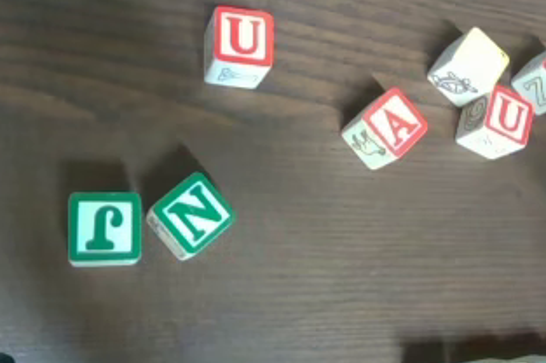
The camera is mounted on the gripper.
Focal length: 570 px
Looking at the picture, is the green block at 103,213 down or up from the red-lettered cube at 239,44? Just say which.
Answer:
Down.
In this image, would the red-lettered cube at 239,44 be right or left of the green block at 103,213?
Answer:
Right.
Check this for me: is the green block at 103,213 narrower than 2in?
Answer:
Yes.
